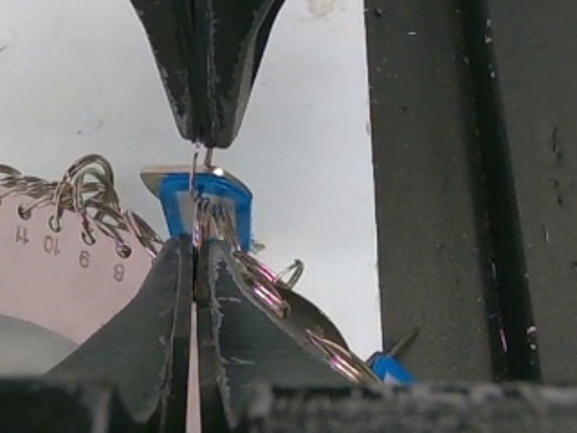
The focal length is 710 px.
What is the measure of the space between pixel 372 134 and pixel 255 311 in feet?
0.537

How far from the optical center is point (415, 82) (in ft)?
0.873

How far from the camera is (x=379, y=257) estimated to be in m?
0.236

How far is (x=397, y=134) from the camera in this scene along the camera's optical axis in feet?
0.843

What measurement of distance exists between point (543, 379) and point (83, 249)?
134 mm

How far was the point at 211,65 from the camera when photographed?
0.121 meters

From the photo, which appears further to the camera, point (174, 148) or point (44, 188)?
point (174, 148)

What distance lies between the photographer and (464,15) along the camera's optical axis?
275 mm

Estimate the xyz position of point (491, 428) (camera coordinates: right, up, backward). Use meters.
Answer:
(0.009, -0.010, -0.035)

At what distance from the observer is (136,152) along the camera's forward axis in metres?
0.237

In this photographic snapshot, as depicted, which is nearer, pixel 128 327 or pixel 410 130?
pixel 128 327

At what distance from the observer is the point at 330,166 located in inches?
9.30

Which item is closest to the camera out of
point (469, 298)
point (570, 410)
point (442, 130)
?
point (570, 410)

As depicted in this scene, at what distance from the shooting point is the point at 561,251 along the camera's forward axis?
225 mm

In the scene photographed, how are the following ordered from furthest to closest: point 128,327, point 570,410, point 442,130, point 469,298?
point 442,130
point 469,298
point 128,327
point 570,410

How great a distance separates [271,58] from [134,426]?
0.220m

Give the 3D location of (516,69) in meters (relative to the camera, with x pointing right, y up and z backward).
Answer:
(0.078, 0.051, -0.249)

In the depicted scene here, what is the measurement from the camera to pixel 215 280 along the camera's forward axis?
117 mm

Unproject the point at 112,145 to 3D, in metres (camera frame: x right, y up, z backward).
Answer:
(-0.061, 0.025, -0.237)

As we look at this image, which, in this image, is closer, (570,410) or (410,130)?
(570,410)

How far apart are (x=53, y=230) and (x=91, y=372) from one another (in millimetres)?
104
